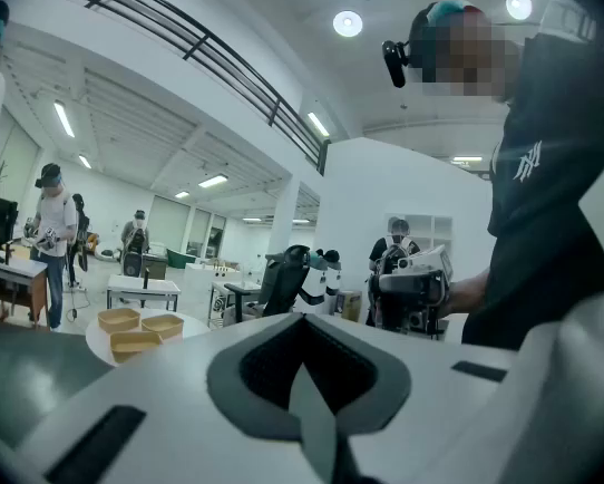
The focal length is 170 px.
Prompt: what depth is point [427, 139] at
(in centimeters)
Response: 380.7 centimeters

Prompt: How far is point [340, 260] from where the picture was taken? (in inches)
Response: 111.5 inches

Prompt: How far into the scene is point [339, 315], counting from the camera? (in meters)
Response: 2.055 meters

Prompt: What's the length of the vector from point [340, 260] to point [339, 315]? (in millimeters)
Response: 1012 millimeters

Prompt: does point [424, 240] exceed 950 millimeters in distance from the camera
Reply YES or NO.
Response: YES

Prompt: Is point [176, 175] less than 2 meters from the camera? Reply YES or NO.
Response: NO

